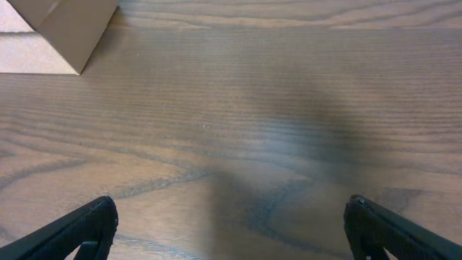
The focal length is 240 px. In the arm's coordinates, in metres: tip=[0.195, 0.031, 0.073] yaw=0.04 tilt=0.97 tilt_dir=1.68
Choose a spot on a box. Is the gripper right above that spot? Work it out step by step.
Box: pixel (52, 29)
Going straight down, the gripper lands at: (241, 238)
Offset right in the picture ≈ -0.176 m
Offset up in the picture ≈ 0.179 m
Picture right, in the arm's axes = (cos(yaw), sin(yaw)) = (cos(0.04), sin(0.04)) = (0.999, 0.040)
Picture up, in the arm's axes = (-sin(yaw), cos(yaw)) = (-0.040, 0.999)
Move = offset right × picture right + offset up × picture up = -0.176 × (0.999, 0.040) + 0.179 × (-0.040, 0.999) = (-0.183, 0.172) m
Goal = tip + move = (0.195, 0.031) + (-0.183, 0.172) = (0.012, 0.203) m
Distance to move = √((-0.183)² + 0.172²) = 0.251 m
Lined up (within 0.02 m)? 0.251 ≥ 0.02, so no
